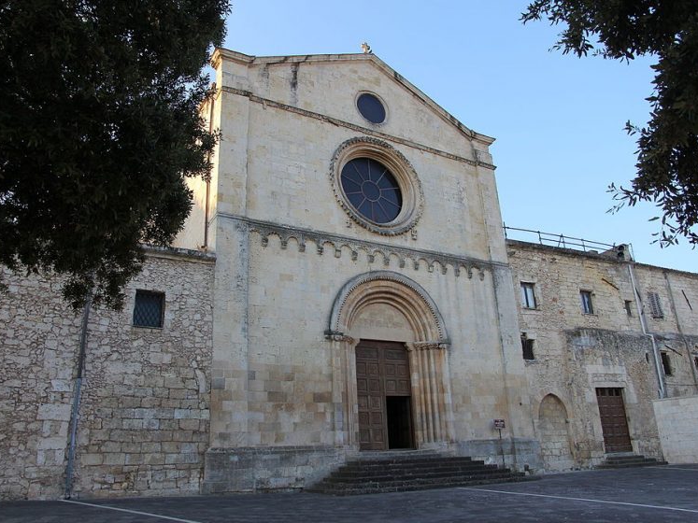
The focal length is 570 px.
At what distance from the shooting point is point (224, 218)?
1475cm

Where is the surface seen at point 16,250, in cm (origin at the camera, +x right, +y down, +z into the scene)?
(-462, -15, 790)

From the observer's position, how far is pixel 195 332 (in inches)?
533

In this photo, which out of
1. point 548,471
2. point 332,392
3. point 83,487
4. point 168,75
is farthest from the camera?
point 548,471

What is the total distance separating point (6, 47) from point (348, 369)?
447 inches

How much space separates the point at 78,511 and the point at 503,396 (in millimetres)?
12771

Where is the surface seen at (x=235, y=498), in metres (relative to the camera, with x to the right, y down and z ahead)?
(-2.36, 4.95, 11.94)

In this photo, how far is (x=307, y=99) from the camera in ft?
58.5

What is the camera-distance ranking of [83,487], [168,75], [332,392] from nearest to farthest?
1. [168,75]
2. [83,487]
3. [332,392]

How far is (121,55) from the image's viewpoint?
22.7 ft

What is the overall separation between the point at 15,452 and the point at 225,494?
14.2 ft

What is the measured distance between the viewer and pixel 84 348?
479 inches

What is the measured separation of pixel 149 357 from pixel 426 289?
8.56 metres

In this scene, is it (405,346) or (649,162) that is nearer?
(649,162)

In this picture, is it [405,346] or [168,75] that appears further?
[405,346]

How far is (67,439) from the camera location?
11449mm

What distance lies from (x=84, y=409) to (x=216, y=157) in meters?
7.12

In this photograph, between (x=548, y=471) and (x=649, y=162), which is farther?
(x=548, y=471)

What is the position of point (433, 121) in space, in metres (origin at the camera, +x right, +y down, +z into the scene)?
(3.04, -5.05, 20.74)

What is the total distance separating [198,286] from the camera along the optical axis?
549 inches

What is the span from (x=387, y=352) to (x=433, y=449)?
3.03 meters

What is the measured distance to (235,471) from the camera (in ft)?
42.3

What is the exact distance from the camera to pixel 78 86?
21.5 ft
